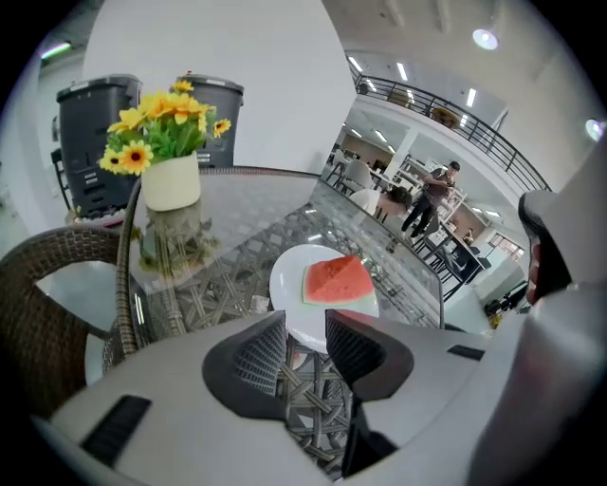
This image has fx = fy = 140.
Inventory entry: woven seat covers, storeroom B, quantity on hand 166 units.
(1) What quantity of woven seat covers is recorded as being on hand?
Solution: The recorded quantity on hand is 166 units.
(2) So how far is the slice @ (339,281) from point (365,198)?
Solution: Approx. 99.2 cm
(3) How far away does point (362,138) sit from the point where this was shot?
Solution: Approx. 527.1 cm
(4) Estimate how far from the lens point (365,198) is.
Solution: Approx. 98.4 cm
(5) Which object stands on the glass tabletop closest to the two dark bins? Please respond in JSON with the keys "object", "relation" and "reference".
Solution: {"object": "pot of yellow flowers", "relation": "on", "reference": "glass tabletop"}
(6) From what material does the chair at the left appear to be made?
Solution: Woven wicker or rattan
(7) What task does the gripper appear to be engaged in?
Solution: Approaching a piece of watermelon, possibly to grasp it
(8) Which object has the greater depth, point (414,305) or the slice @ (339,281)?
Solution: Point (414,305)
